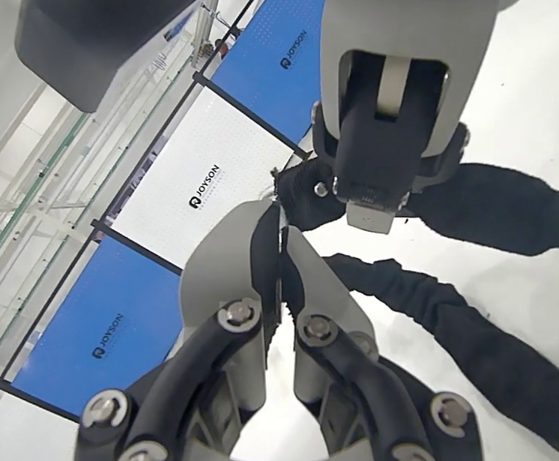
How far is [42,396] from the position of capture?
2.671 m

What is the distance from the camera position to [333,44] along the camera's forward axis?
88mm

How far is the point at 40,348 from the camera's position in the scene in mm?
2673

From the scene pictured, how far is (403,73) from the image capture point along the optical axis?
0.089m

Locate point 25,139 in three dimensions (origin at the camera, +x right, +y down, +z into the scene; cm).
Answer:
(-326.5, -116.7, 451.7)

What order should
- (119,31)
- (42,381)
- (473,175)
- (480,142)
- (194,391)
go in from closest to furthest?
(194,391), (119,31), (473,175), (480,142), (42,381)

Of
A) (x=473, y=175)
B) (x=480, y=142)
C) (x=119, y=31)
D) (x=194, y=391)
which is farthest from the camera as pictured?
(x=480, y=142)

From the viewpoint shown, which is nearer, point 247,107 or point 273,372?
point 273,372

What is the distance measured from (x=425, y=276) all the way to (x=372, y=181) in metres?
0.142

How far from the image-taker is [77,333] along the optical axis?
2.736 metres

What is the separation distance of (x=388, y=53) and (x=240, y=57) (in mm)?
3102

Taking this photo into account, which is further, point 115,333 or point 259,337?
point 115,333

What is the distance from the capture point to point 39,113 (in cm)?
458.1

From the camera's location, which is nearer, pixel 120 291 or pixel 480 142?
pixel 480 142

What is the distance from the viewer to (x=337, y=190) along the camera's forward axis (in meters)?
0.120

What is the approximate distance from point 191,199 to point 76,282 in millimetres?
1069

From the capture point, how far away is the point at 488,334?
0.185 m

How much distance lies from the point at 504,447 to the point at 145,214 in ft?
9.419

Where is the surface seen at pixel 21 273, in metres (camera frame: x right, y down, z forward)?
(-3.371, 0.557, 4.584)

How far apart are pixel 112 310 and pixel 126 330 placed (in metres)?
0.193

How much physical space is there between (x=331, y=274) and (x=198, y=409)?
5.5 cm

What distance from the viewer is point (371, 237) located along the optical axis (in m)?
0.370

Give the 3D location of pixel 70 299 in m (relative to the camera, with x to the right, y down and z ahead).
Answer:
(-1.591, 0.525, 2.698)
